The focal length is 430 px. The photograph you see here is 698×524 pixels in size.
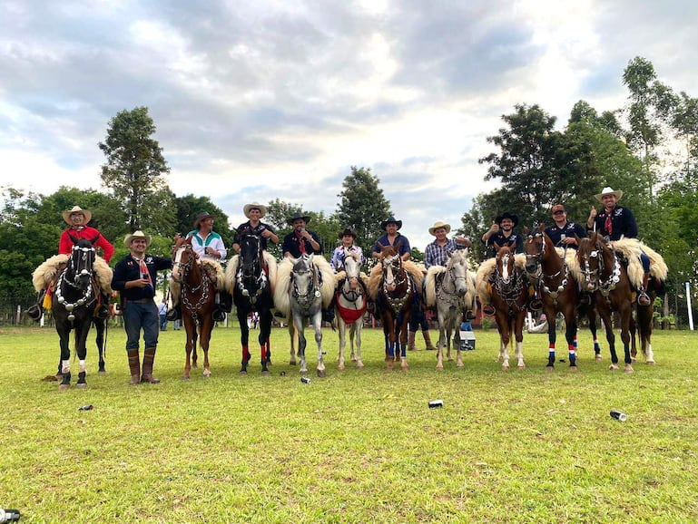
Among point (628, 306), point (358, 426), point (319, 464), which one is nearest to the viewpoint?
point (319, 464)

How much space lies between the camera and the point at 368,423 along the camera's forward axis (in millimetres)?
4956

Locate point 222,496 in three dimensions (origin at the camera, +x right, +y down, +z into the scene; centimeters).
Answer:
(-93, 174, 319)

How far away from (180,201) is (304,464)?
52.2 m

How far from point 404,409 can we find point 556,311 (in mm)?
5315

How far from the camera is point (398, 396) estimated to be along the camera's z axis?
6.42m

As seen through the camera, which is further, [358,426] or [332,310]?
[332,310]

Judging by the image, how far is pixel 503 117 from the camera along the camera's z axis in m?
31.4

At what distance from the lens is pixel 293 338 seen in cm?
1113

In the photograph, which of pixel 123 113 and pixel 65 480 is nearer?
pixel 65 480

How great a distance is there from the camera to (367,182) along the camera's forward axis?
4453 centimetres

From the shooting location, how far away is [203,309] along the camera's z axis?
8862mm

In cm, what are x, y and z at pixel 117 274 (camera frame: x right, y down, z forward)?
(-434, 23, 810)

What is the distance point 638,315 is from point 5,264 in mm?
39207

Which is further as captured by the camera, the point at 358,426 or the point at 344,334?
the point at 344,334

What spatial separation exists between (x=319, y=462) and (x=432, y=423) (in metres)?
1.62

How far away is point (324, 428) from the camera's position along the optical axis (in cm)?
480

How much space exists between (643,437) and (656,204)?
107ft

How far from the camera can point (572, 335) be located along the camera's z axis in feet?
29.2

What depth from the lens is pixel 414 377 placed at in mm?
8123

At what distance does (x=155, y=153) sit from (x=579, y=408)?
3987 cm

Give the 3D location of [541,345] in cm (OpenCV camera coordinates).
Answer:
(663, 290, 1485)

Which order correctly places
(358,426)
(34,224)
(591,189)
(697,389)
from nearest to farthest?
(358,426)
(697,389)
(591,189)
(34,224)
